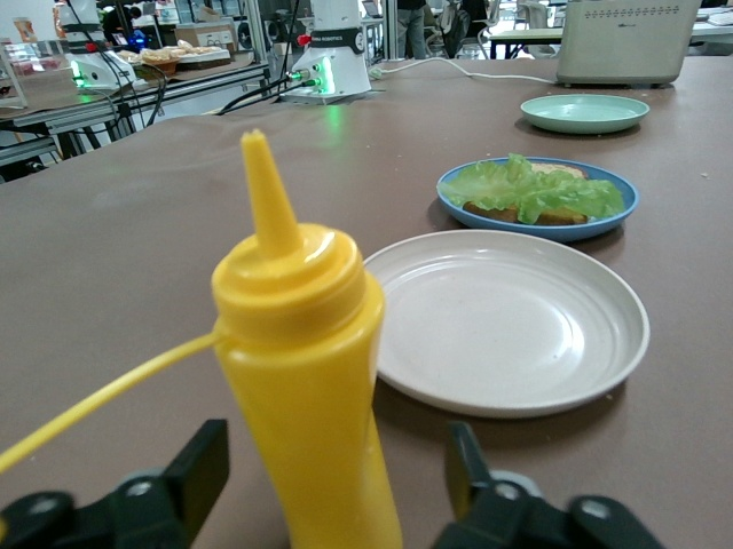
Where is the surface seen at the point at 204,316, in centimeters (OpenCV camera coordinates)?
(-12.9, 3.1, 34.5)

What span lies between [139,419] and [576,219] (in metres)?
0.382

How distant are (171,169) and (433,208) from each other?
0.420 metres

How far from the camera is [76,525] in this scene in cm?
10.2

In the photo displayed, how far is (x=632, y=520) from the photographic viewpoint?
0.317 ft

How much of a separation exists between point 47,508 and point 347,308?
0.270ft

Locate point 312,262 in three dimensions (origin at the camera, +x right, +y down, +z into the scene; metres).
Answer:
(-0.014, -0.003, 0.110)

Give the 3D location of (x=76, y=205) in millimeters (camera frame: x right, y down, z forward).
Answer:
(-379, -92, 568)

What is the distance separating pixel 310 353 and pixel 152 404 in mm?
205

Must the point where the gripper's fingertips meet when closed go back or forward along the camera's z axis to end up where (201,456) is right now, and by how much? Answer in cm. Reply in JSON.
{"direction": "back", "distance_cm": 3.7}

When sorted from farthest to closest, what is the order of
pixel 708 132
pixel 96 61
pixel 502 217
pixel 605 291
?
pixel 96 61, pixel 708 132, pixel 502 217, pixel 605 291

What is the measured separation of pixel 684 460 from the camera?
21.7 centimetres

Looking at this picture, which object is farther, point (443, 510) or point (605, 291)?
point (605, 291)

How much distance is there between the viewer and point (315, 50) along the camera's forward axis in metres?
1.056

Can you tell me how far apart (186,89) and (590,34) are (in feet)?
4.744

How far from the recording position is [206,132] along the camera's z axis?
86.1 centimetres

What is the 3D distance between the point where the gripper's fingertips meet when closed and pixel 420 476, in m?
0.076

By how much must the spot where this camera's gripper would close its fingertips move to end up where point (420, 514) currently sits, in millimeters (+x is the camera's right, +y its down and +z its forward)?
(34, 49, 38)

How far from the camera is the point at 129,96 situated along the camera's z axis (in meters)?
1.507

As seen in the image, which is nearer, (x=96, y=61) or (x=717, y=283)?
(x=717, y=283)

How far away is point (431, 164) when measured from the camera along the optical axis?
0.617 metres

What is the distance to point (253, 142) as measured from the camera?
0.324 ft

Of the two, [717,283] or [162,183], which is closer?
[717,283]

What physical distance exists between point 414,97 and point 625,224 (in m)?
0.697

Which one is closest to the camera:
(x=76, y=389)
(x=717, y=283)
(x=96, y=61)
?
(x=76, y=389)

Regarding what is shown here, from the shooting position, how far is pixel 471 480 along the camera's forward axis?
0.377 ft

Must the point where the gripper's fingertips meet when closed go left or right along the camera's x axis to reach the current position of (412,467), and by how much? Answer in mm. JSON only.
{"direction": "right", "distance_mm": 33}
